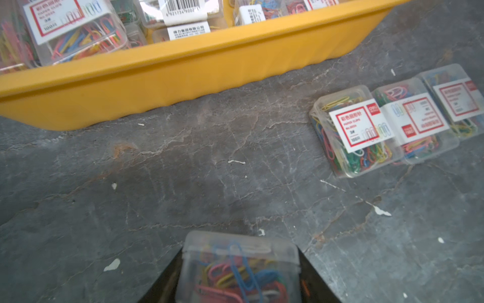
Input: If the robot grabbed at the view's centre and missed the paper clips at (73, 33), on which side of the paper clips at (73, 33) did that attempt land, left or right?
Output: right
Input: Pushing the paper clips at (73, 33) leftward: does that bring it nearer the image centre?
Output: no
